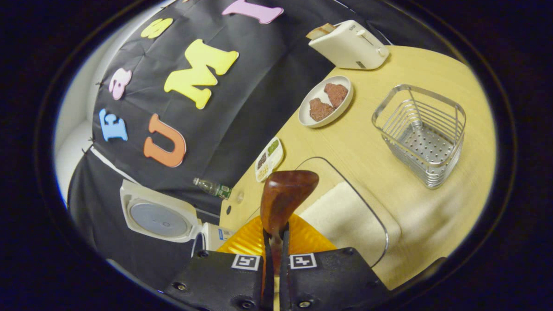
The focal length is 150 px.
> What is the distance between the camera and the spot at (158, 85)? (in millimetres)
Roughly 534 millimetres from the viewpoint.
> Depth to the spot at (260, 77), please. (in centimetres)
57.2 centimetres, roughly.
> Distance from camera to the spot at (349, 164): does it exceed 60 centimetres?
no
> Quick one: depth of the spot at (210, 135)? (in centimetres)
It's roughly 70.6 centimetres from the lens.
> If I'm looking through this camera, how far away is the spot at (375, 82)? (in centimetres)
Roughly 25.4 centimetres.
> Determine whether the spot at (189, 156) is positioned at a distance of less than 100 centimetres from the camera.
yes
